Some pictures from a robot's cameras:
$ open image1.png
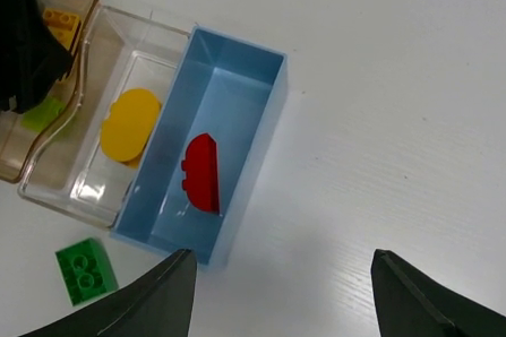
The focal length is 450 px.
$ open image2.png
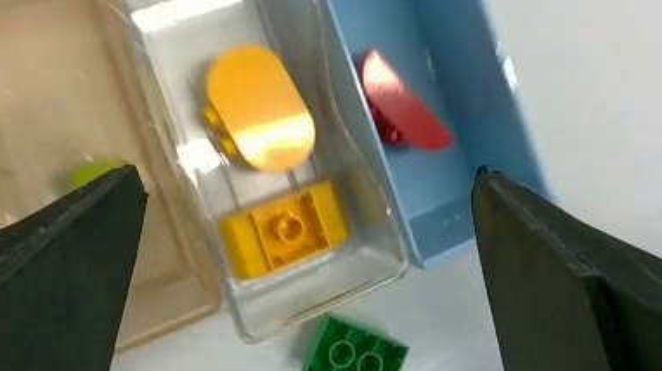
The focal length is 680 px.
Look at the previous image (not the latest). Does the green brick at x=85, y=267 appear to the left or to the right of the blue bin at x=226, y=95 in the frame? left
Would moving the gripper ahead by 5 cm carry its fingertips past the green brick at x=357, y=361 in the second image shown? Yes.
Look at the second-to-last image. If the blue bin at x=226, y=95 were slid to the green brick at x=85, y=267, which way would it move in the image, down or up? down
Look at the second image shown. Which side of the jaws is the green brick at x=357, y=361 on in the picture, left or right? right
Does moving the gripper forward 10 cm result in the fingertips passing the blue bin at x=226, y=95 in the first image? No.
